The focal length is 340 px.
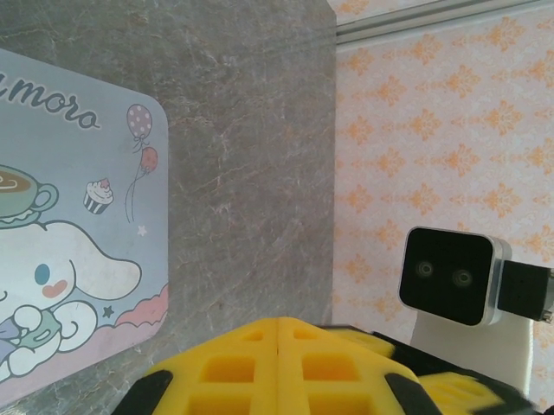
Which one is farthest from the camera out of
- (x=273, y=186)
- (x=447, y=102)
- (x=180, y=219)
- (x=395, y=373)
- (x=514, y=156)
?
(x=447, y=102)

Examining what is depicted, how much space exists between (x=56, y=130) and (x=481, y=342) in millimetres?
205

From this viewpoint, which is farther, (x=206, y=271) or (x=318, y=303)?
(x=318, y=303)

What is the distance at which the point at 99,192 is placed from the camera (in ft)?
0.500

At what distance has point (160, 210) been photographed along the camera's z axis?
0.607 feet

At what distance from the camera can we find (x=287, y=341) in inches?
3.00

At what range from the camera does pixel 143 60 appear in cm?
26.3

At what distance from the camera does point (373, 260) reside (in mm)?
679

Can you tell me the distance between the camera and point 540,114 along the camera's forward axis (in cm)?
55.6

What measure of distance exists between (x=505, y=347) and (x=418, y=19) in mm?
647

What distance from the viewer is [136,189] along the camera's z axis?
170mm

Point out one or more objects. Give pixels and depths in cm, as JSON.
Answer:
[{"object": "tin lid", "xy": [69, 251], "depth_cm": 14.2}]

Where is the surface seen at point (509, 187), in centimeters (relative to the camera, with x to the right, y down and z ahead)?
(40.4, -3.6, 57.6)

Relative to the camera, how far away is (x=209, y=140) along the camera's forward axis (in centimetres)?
33.4

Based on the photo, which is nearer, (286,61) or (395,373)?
(395,373)

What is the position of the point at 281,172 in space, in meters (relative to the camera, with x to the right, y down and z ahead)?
(0.012, -0.049, 0.468)

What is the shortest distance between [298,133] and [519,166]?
38.4 cm

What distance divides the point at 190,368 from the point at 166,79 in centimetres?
26.9
